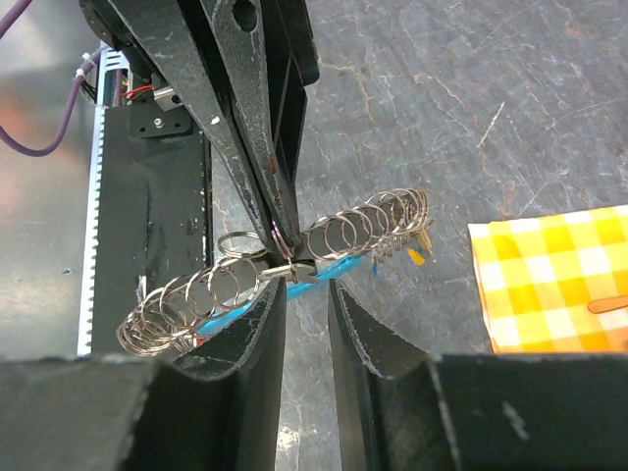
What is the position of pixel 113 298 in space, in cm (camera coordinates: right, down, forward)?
(-19.6, 6.2, 37.6)

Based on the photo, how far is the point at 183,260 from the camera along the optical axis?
0.39 m

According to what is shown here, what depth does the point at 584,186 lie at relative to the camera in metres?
0.39

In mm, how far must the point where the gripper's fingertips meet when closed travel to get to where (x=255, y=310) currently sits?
40

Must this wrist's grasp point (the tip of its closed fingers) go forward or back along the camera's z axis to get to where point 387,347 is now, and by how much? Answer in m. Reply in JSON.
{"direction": "back", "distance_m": 0.065}

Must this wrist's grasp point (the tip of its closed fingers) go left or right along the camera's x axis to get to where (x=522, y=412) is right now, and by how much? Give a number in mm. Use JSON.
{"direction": "right", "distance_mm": 19}

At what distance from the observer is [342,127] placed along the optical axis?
42.7 centimetres

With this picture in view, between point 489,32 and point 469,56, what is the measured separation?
4.4 cm

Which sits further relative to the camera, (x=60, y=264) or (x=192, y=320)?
(x=60, y=264)

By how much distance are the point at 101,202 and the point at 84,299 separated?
10.4 centimetres

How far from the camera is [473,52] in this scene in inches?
17.66

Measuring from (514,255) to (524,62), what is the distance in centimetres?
23.9

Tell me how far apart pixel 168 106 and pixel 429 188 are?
30.4 cm

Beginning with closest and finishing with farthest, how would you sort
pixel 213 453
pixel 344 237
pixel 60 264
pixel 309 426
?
pixel 213 453 < pixel 344 237 < pixel 309 426 < pixel 60 264

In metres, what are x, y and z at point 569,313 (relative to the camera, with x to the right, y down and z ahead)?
(0.235, 0.070, 0.347)

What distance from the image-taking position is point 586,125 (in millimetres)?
411

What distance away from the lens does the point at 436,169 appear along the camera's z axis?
15.91 inches

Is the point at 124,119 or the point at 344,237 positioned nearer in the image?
the point at 344,237

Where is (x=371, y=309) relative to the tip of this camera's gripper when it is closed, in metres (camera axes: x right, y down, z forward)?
(0.058, 0.049, 0.214)

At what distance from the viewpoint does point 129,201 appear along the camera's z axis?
1.342 ft

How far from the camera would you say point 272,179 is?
13.9cm

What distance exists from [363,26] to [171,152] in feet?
0.92

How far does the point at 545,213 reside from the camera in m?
0.38

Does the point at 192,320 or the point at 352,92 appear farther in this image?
the point at 352,92

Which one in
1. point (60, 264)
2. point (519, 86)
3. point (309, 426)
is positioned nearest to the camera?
point (309, 426)

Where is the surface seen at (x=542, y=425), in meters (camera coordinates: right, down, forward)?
(0.019, 0.015, 0.031)

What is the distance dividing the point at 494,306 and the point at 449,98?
0.23 m
